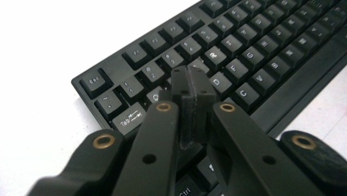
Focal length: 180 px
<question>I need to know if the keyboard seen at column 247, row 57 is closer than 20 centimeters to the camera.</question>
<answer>yes</answer>
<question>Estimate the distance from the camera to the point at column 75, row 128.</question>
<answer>13.5 centimeters</answer>
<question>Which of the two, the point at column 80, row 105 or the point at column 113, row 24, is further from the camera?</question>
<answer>the point at column 113, row 24</answer>
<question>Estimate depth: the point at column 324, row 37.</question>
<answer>15.1 centimeters</answer>
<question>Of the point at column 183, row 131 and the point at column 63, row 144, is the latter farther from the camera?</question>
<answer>yes</answer>
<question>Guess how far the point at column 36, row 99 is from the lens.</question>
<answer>14.3 centimeters</answer>
